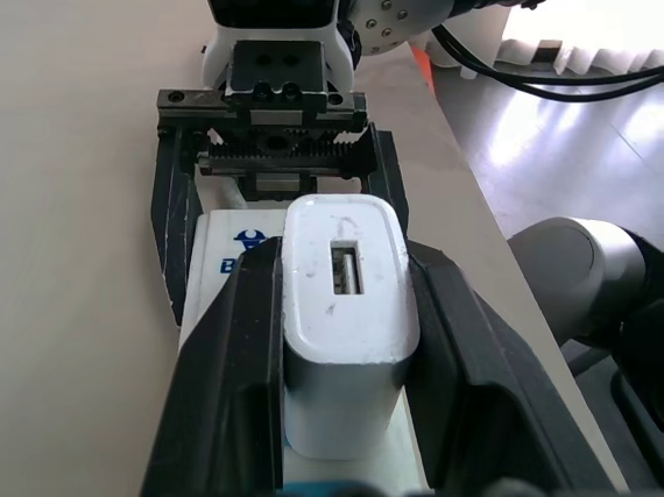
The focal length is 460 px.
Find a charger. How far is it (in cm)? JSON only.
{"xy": [344, 317], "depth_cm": 7.5}
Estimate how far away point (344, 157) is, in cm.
17.4
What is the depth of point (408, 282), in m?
0.080
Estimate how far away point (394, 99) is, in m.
0.275
